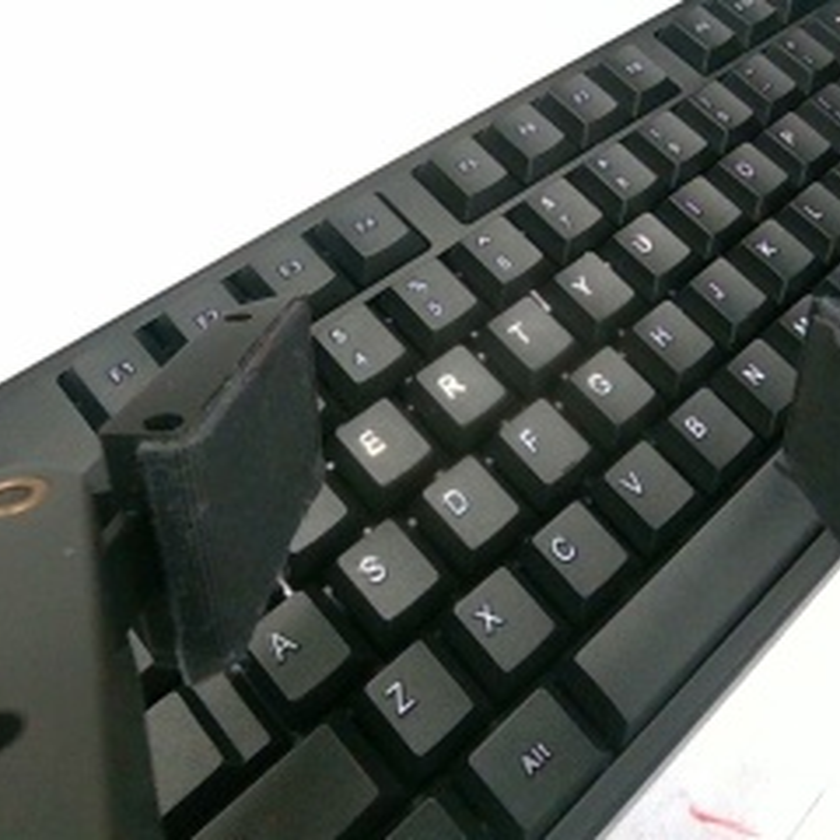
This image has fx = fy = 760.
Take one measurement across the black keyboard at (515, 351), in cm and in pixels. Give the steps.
Actual size ≈ 12.9 cm
Endpoints: (407, 160), (713, 698)
Apparent size = √((713 - 407)² + (698 - 160)²) = 619 px
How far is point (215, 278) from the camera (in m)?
0.152
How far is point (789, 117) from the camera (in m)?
0.193
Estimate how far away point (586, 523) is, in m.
0.138
